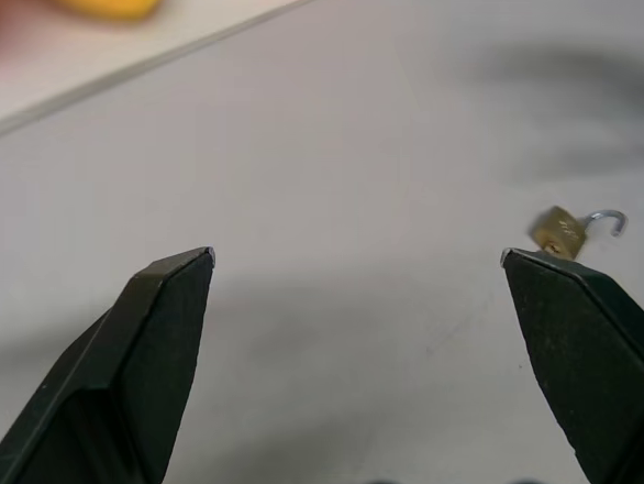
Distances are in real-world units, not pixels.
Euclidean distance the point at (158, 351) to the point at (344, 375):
0.093m
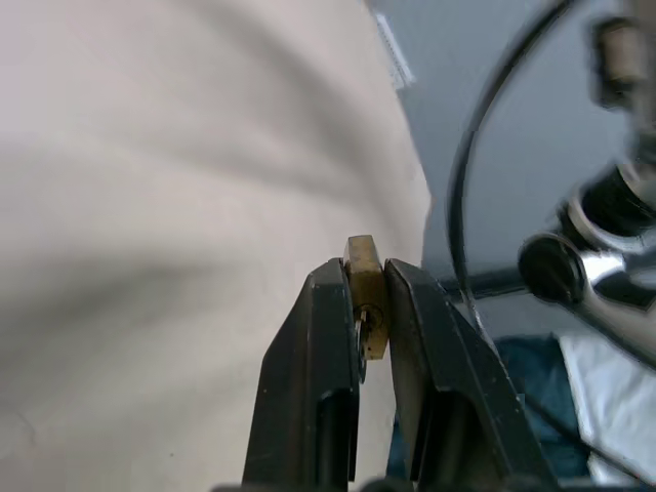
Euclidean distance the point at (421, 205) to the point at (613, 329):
0.298m
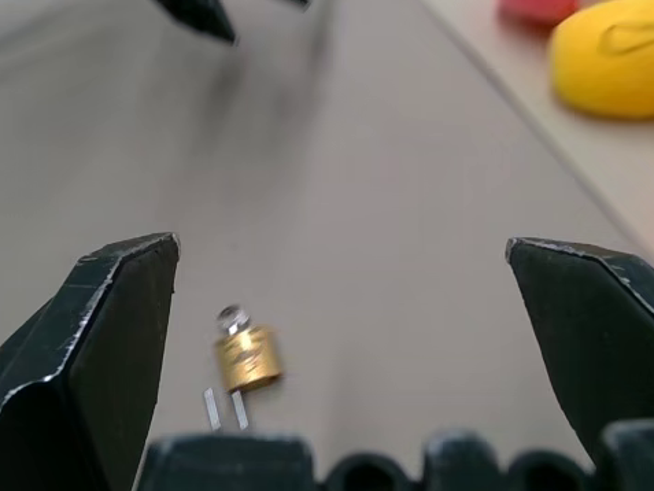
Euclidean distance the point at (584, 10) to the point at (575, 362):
0.294m
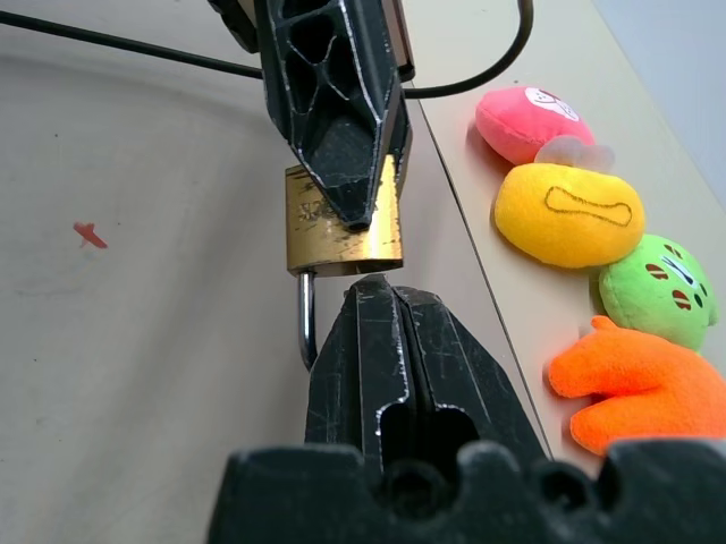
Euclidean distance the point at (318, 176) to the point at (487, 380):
0.051m
